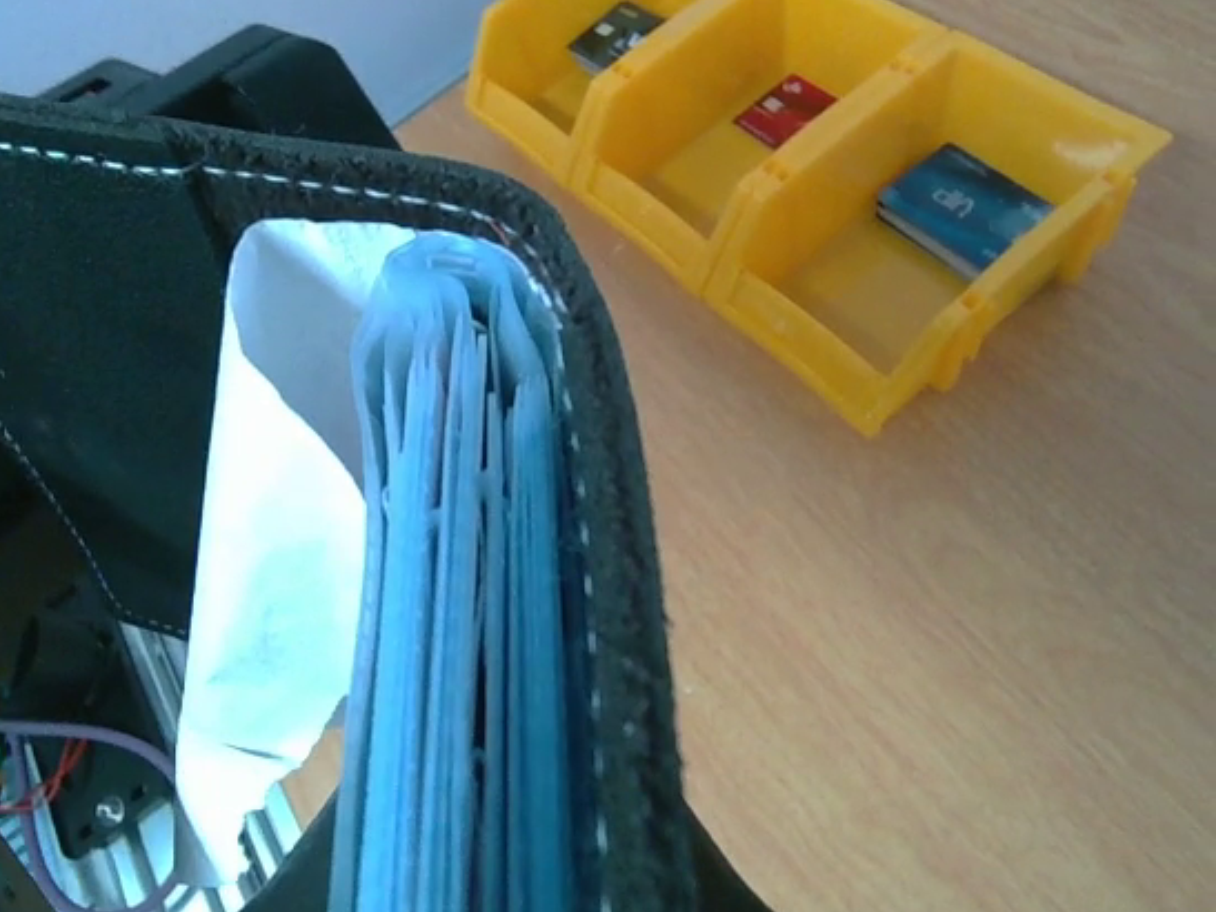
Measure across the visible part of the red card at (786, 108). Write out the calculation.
True span ~ 5.1 cm
Endpoints: (754, 135), (815, 86)
Span in the image = sqrt((815 - 754)**2 + (135 - 86)**2) = 78 px
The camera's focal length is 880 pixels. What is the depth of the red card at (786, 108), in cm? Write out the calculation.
Depth = focal length * true span / span in the image = 880 * 5.1 / 78 = 57.5 cm
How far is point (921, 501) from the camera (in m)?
0.423
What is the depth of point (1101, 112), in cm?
40.5
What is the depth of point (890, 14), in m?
0.471
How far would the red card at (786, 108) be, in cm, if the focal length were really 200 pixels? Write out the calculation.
Depth = focal length * true span / span in the image = 200 * 5.1 / 78 = 13.1 cm
